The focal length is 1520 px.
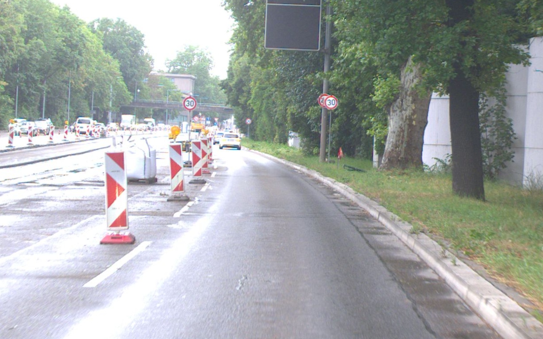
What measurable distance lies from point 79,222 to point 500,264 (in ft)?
32.2

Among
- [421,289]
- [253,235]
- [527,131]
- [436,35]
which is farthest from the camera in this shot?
[527,131]

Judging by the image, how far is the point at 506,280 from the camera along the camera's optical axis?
564 inches

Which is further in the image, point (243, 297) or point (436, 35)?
point (436, 35)

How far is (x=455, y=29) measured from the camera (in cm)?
2996

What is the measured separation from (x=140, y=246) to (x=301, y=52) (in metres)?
54.3

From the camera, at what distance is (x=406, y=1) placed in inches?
1207

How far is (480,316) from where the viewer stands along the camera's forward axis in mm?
12712

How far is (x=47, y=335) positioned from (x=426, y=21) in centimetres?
2021

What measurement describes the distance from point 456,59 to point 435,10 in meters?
1.22

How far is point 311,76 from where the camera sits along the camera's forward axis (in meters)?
73.2

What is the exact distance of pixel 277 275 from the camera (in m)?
16.0

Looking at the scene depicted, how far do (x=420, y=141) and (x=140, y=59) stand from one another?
2509 centimetres

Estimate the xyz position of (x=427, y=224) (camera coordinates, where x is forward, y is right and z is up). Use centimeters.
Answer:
(2148, 220, -78)

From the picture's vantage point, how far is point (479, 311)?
1314cm

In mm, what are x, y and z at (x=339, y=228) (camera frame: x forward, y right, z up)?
(23438, 1037, -907)

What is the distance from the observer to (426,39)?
30483mm

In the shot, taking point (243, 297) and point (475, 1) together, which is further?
point (475, 1)

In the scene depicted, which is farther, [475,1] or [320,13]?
[320,13]

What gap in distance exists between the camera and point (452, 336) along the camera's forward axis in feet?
37.4

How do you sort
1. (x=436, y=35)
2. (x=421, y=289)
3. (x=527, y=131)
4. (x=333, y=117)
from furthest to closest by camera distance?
1. (x=333, y=117)
2. (x=527, y=131)
3. (x=436, y=35)
4. (x=421, y=289)

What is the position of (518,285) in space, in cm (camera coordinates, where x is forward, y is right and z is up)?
(1392, 226, -106)

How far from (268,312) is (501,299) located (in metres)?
1.93
